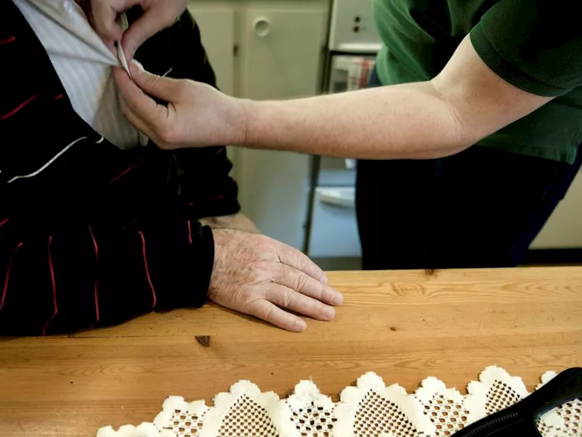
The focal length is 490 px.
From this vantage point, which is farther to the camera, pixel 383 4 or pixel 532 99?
pixel 383 4

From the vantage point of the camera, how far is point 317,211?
1711 mm

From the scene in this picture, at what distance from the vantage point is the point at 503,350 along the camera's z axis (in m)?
0.64

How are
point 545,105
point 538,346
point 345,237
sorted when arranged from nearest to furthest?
point 538,346, point 545,105, point 345,237

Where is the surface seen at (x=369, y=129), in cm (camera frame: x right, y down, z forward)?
(11, -13, 71)

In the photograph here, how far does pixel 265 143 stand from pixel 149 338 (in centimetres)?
32

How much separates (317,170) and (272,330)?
102 centimetres

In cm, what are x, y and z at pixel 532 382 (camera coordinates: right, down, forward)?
(28, 19, 61)

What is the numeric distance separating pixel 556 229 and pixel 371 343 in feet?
5.10

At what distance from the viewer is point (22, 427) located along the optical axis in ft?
1.62

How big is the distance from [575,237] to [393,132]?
1.54m

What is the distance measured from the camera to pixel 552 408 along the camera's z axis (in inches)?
22.8

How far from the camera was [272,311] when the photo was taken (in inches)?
25.3

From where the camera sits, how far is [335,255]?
1.91 metres

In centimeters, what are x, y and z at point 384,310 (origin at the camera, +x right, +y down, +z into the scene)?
(12, 12, 68)

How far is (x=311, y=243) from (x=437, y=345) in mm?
1186

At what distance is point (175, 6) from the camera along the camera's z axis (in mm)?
628

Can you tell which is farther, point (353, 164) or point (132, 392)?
point (353, 164)

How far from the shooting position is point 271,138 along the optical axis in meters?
0.72

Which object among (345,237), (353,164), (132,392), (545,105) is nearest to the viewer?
(132,392)

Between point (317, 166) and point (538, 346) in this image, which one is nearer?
point (538, 346)

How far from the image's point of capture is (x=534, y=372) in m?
0.62

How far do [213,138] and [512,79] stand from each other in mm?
390
